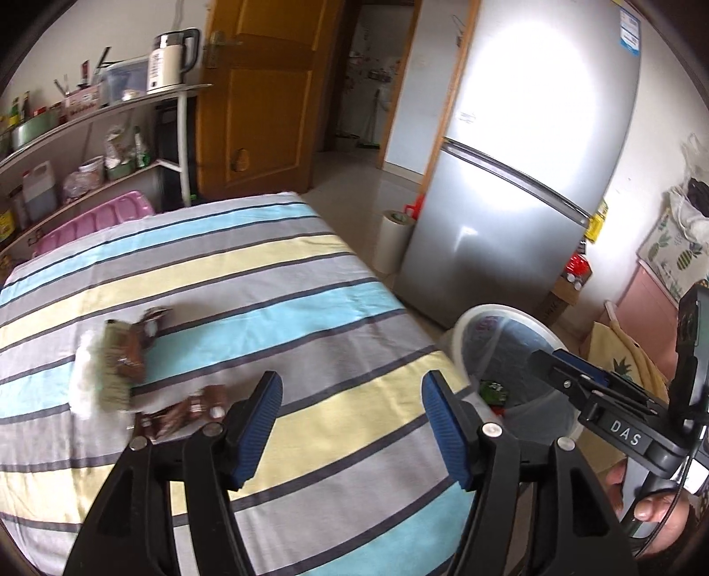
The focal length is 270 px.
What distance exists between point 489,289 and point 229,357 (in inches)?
31.14

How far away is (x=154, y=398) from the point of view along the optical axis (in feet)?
0.51

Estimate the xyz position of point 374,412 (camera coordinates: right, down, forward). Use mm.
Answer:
(17, 78, 187)

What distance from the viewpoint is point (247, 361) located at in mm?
198

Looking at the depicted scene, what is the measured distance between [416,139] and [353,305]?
95.06 inches

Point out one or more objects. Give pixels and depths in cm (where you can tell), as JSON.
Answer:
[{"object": "kettle", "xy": [170, 60]}, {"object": "green-brown packet", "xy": [117, 368]}, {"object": "striped cloth", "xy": [266, 284], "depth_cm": 26.4}, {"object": "white roll", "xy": [392, 242], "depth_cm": 106.0}]

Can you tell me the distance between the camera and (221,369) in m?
0.19

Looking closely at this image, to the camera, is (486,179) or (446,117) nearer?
(486,179)

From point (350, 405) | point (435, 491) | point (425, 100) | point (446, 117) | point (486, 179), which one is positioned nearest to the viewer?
point (435, 491)

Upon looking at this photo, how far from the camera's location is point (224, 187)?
1117mm

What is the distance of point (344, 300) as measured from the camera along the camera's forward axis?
266mm

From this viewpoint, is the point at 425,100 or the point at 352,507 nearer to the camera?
the point at 352,507

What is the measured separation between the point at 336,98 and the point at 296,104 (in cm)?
163.6

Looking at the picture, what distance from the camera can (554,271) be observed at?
61.8 centimetres

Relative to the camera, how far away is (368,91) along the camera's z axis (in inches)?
108.47

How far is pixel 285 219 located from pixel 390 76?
12.230ft

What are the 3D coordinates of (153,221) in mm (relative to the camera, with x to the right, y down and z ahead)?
(-294, -124, 314)

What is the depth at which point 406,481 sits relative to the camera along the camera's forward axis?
15.1 cm
